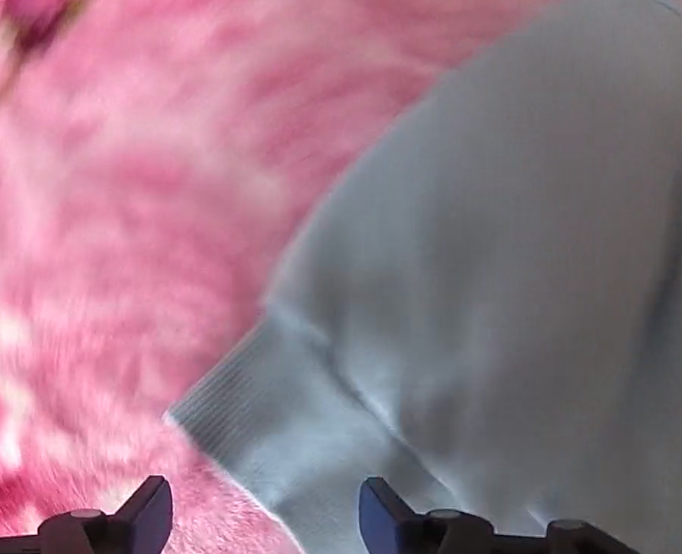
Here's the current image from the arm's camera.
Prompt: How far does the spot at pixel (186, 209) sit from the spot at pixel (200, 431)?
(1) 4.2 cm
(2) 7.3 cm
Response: 2

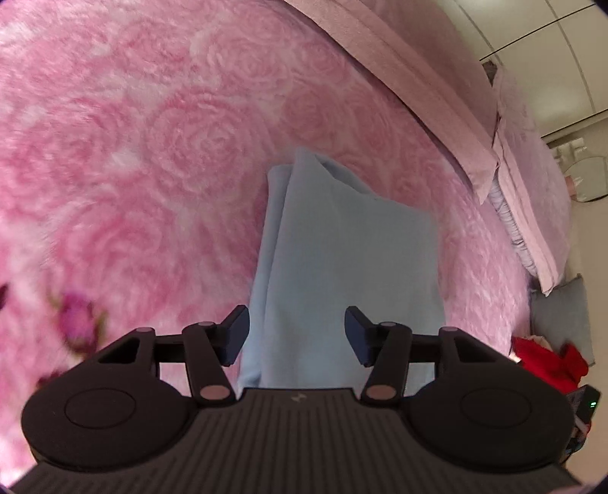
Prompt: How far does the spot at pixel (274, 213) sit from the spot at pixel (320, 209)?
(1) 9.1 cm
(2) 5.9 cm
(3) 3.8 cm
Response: 3

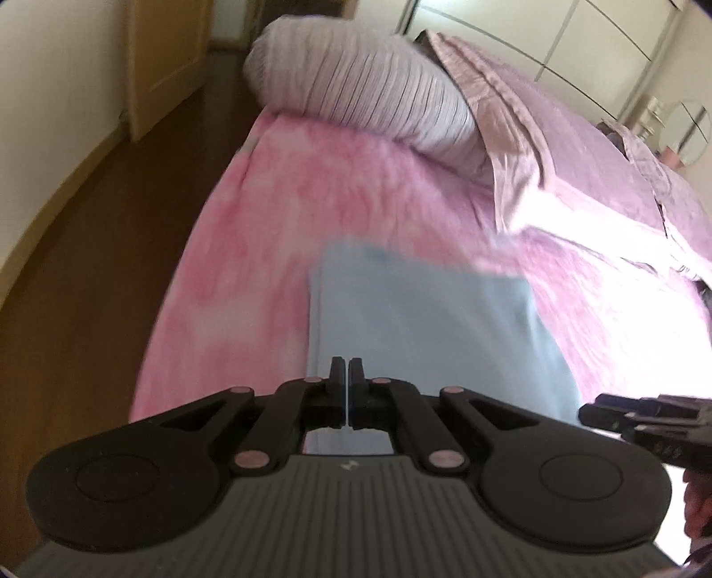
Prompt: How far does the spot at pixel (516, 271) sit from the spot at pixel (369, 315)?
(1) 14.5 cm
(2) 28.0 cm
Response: 2

